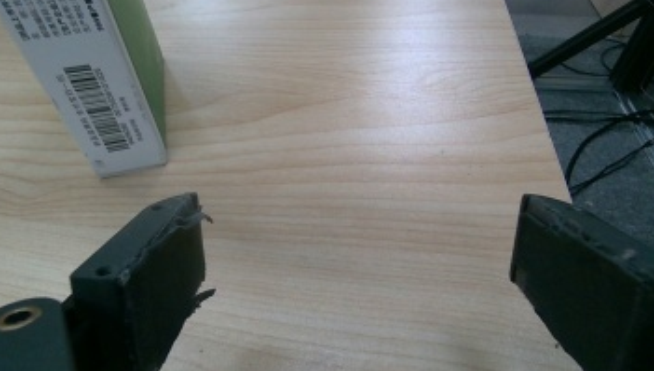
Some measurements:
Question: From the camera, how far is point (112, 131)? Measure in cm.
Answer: Around 15.1 cm

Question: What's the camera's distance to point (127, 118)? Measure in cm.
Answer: Around 14.9 cm

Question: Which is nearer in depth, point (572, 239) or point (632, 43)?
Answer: Point (572, 239)

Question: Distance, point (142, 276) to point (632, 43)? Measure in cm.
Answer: Around 131.0 cm

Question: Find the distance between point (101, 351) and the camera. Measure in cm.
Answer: Around 6.5 cm

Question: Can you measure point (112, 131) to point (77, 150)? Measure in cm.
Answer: Around 3.9 cm

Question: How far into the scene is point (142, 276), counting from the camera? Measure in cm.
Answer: Around 6.6 cm

